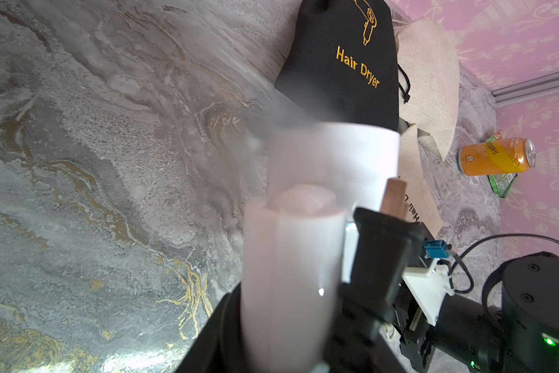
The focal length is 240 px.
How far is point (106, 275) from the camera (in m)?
0.199
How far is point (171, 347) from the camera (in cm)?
21.8
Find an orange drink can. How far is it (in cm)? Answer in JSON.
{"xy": [501, 156], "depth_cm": 46.5}
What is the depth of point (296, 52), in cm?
24.8
